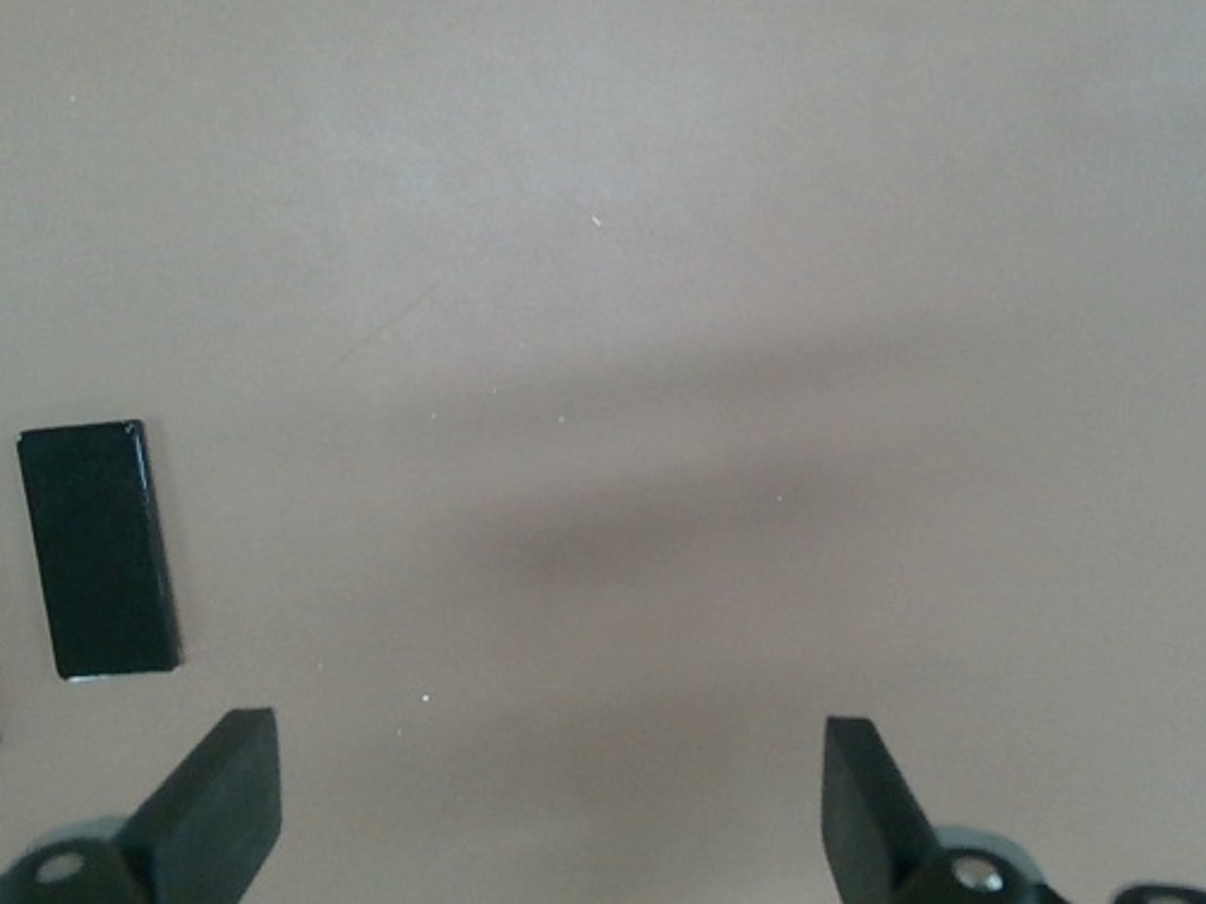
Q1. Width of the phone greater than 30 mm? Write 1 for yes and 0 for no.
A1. 1

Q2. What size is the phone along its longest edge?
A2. 159 mm

